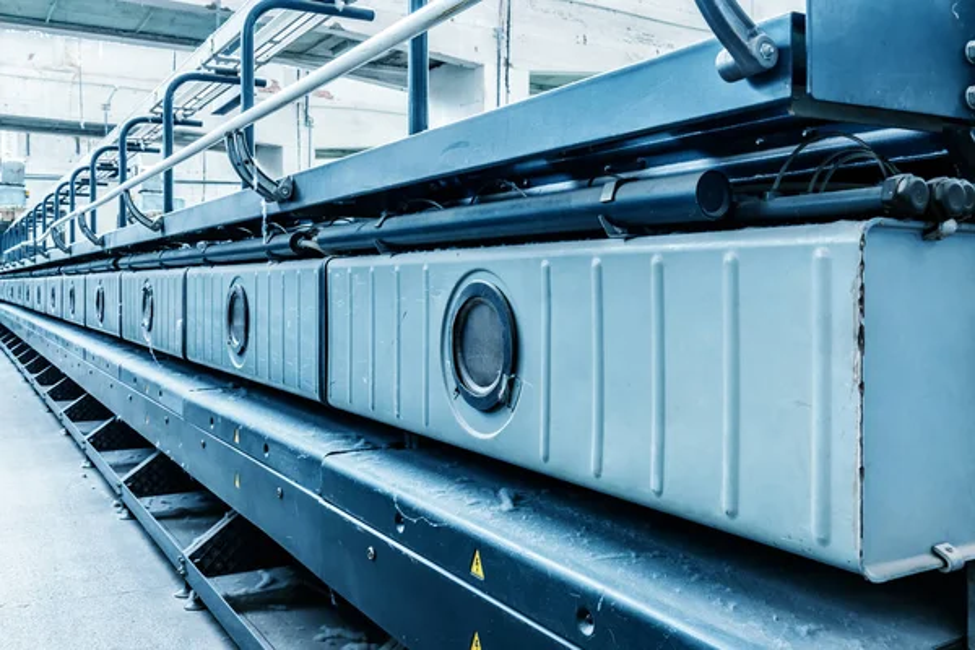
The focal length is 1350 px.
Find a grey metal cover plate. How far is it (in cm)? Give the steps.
Location: (268, 322)
Edge pixels: (187, 291), (322, 348)
Size in the image = √((322 − 187)² + (348 − 291)²) = 147 px
Real size ≈ 39.7 cm
Distance from the camera = focal length × real size ÷ size in the image = 1350 × 39.7 ÷ 147 = 364.6 cm
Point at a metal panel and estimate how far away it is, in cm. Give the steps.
Location: (641, 371)
Edge pixels: (329, 317), (855, 405)
Size in the image = √((855 − 329)² + (405 − 317)²) = 533 px
Real size ≈ 92.6 cm
Distance from the camera = focal length × real size ÷ size in the image = 1350 × 92.6 ÷ 533 = 234.5 cm
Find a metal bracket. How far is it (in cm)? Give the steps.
Location: (255, 173)
Edge pixels: (225, 137), (285, 200)
Size in the image = √((285 − 225)² + (200 − 137)²) = 87 px
Real size ≈ 22.5 cm
Distance from the camera = focal length × real size ÷ size in the image = 1350 × 22.5 ÷ 87 = 349.1 cm
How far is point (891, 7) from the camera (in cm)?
217.8
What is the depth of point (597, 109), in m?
2.39
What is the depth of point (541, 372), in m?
2.57
